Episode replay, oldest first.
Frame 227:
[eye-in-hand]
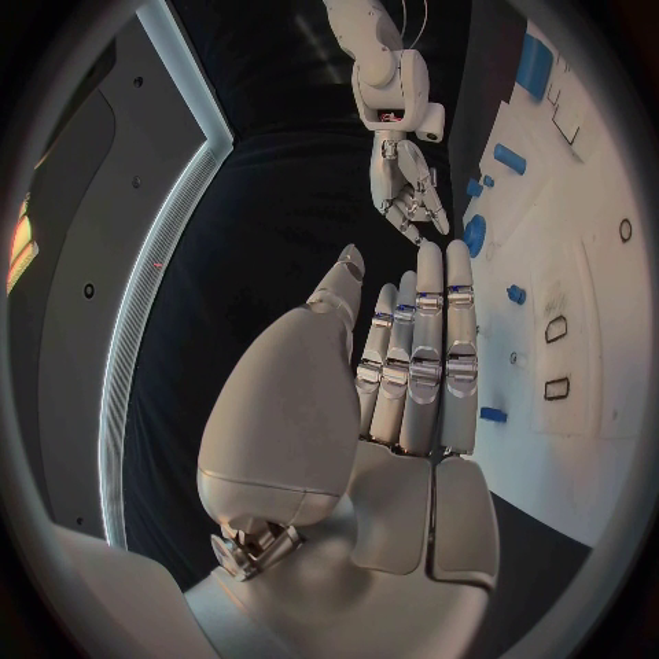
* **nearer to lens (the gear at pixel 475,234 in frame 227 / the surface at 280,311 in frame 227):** The gear at pixel 475,234 in frame 227.
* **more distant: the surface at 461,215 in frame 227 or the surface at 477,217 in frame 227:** The surface at 461,215 in frame 227.
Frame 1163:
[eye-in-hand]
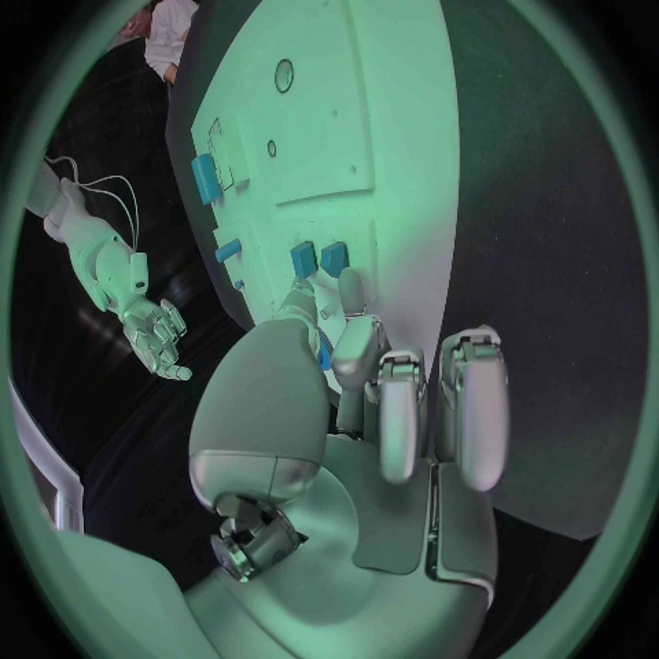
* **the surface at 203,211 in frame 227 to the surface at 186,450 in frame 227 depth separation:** 8.7 inches.
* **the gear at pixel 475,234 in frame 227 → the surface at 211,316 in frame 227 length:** 37.8 inches.
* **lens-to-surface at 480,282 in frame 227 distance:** 9.0 inches.
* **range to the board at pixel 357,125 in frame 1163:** 3.4 inches.
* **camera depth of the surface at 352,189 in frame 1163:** 4.4 inches.
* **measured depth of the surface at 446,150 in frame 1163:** 2.8 inches.
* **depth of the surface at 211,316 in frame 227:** 30.3 inches.
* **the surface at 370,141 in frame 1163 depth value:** 3.6 inches.
